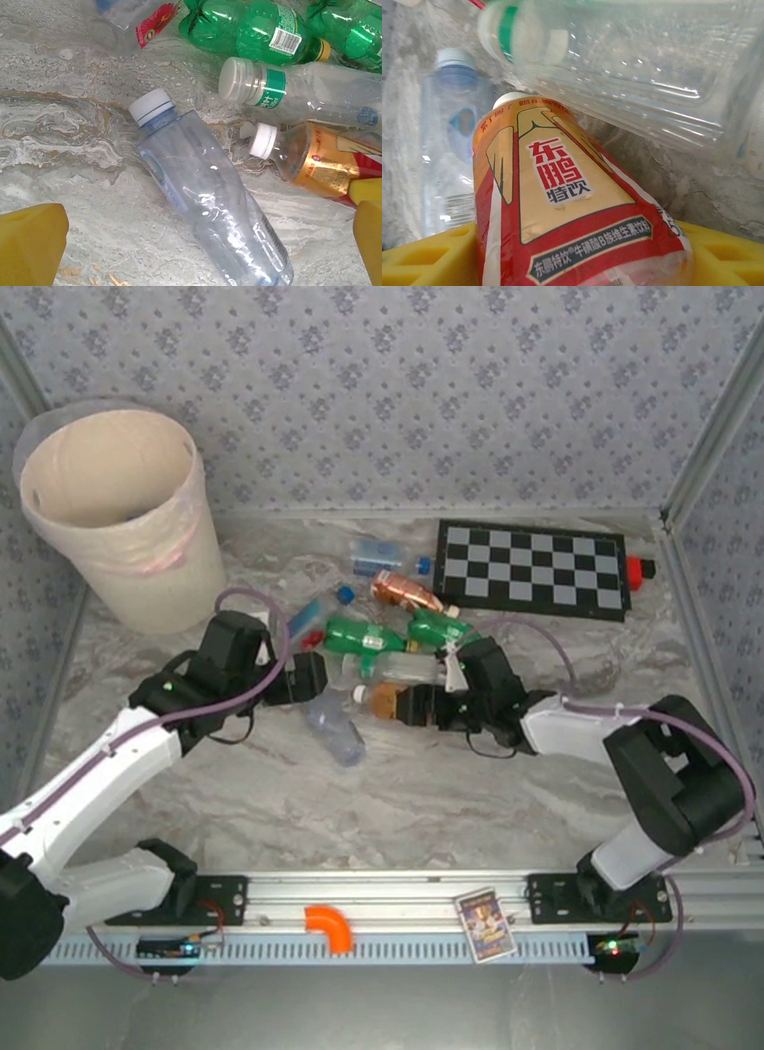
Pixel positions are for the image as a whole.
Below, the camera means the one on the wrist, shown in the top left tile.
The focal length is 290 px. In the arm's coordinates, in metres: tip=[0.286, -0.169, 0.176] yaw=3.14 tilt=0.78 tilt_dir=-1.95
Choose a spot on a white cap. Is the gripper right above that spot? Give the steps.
White cap: at (151, 106)
Where the gripper would land: (143, 201)
Offset right in the image ~ -0.004 m
Offset up in the image ~ 0.069 m
Image right, in the arm's axes = (cos(yaw), sin(yaw)) = (cos(3.14), sin(3.14)) = (-1.000, 0.002)
Image up, in the arm's axes = (-sin(yaw), cos(yaw)) = (-0.002, -1.000)
Move = offset right * image right + offset up * image up = -0.004 * (-1.000, 0.002) + 0.069 * (-0.002, -1.000) = (0.004, -0.069) m
New position = tip + move = (0.286, -0.169) + (0.004, -0.069) = (0.290, -0.238) m
Distance to move = sqrt(0.004**2 + (-0.069)**2) = 0.069 m
Lined up (within 0.02 m)? 0.069 >= 0.02, so no
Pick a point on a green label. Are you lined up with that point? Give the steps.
Green label: at (272, 87)
Where the gripper would land: (143, 201)
Offset right in the image ~ 0.097 m
Offset up in the image ~ 0.094 m
Image right, in the arm's axes = (cos(yaw), sin(yaw)) = (cos(3.14), sin(3.14)) = (-1.000, 0.002)
Image up, in the arm's axes = (-sin(yaw), cos(yaw)) = (-0.002, -1.000)
Move = offset right * image right + offset up * image up = 0.097 * (-1.000, 0.002) + 0.094 * (-0.002, -1.000) = (-0.097, -0.094) m
New position = tip + move = (0.286, -0.169) + (-0.097, -0.094) = (0.189, -0.263) m
Distance to move = sqrt((-0.097)**2 + (-0.094)**2) = 0.135 m
Lined up (within 0.02 m)? 0.135 >= 0.02, so no
